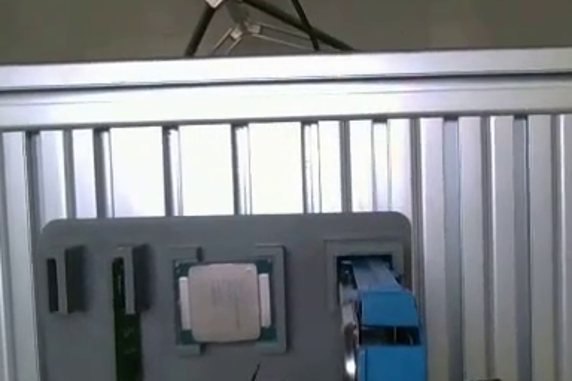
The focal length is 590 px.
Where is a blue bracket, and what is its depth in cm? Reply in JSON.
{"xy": [391, 357], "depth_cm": 18.3}
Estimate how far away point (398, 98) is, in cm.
33.3
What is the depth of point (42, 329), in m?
0.33
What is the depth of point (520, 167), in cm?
34.0
